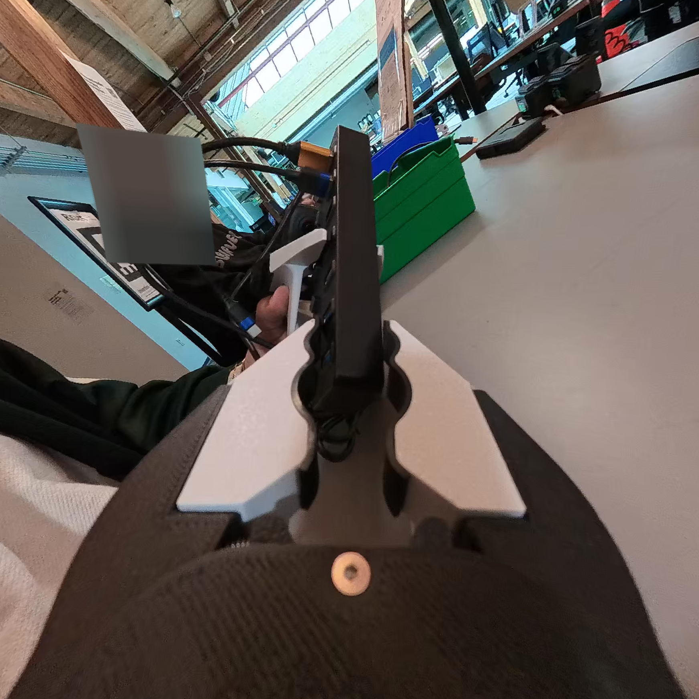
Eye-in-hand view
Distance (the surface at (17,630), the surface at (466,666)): 28 centimetres
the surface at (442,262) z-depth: 41 centimetres
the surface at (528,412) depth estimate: 19 centimetres
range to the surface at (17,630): 19 centimetres
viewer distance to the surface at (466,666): 4 centimetres
